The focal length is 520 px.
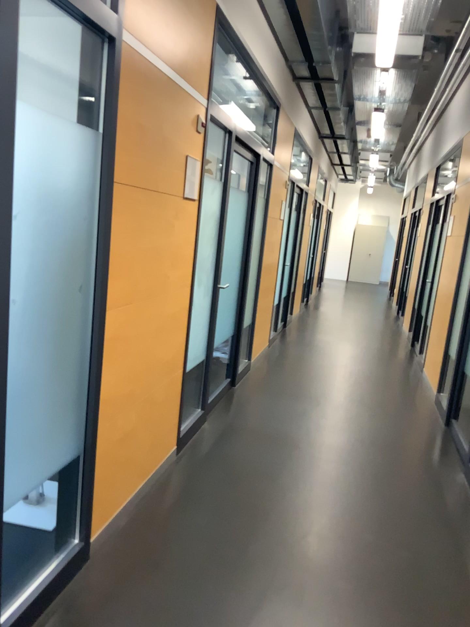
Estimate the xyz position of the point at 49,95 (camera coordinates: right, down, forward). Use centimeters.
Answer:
(-57, -66, 157)

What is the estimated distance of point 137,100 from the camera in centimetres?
207

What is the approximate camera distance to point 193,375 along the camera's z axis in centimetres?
340

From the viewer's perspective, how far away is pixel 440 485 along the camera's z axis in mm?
3227

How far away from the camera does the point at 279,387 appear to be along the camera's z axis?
475 cm

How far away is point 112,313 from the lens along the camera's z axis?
2127 millimetres

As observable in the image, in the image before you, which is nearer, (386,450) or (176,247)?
(176,247)

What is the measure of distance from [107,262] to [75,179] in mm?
351

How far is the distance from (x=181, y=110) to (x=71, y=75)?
0.82 meters

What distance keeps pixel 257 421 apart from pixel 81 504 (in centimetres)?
196

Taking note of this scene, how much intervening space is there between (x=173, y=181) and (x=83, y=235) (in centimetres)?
81

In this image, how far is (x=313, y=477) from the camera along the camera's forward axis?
3133mm

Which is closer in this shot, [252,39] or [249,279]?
[252,39]

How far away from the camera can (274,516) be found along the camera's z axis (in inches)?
105

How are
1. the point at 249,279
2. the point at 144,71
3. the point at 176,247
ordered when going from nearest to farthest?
the point at 144,71
the point at 176,247
the point at 249,279

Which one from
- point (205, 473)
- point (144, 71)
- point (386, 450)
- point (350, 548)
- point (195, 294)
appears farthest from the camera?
point (386, 450)

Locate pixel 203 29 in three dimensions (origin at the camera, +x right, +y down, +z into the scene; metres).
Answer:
(-0.17, -1.48, 2.71)

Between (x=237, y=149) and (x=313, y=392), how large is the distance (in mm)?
2220

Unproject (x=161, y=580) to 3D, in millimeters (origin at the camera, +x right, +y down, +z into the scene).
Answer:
(-304, 1098, 2115)

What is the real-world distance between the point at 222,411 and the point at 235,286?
103 centimetres

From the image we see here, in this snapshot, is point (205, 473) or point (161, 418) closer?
point (161, 418)

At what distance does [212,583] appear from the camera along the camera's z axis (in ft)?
7.00

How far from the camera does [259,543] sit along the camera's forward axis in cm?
242
